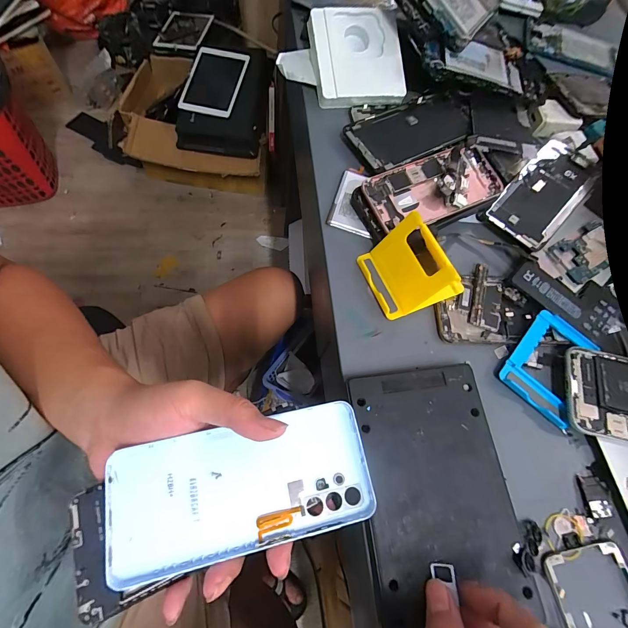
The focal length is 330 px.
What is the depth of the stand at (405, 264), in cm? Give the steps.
Edge pixels: (404, 218), (455, 297)
Actual size ≈ 8.2 cm
Size in the image = √((455 − 404)² + (297 − 218)²) = 94 px
Depth = focal length × actual size / size in the image = 330 × 8.2 / 94 = 28.8 cm
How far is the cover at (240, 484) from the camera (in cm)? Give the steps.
Edge pixels: (105, 525), (367, 462)
Actual size ≈ 17.7 cm
Size in the image = √((367 − 105)² + (525 − 462)²) = 269 px
Depth = focal length × actual size / size in the image = 330 × 17.7 / 269 = 21.7 cm
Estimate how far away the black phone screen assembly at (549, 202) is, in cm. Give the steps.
Edge pixels: (587, 147), (509, 235)
Actual size ≈ 12.3 cm
Size in the image = √((587 − 509)² + (235 − 147)²) = 118 px
Depth = focal length × actual size / size in the image = 330 × 12.3 / 118 = 34.4 cm
